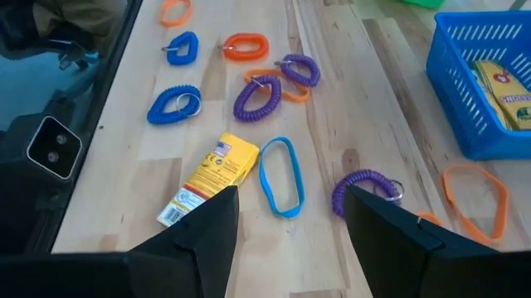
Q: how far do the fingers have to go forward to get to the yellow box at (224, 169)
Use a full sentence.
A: Counting only the direction the gripper points, the yellow box at (224, 169) is ahead of the jaw tips by 0.111 metres.
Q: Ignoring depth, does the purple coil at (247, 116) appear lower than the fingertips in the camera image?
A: No.
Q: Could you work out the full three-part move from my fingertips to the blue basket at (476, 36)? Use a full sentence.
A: Reaching the blue basket means the fingers travel 0.206 metres right, 0.068 metres up and 0.210 metres forward.
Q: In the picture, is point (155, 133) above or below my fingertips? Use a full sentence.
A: In the picture, point (155, 133) is above the fingertips.
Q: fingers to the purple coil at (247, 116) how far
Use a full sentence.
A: The purple coil at (247, 116) is located 0.168 metres from the end effector's fingertips.
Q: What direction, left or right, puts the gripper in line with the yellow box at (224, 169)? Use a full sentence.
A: Measured against the claw, the yellow box at (224, 169) lies left.
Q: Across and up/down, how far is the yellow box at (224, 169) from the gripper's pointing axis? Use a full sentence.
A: In the gripper's own frame, pointing the fingers straight at the yellow box at (224, 169) calls for a shift of 0.050 metres left and 0.041 metres down.
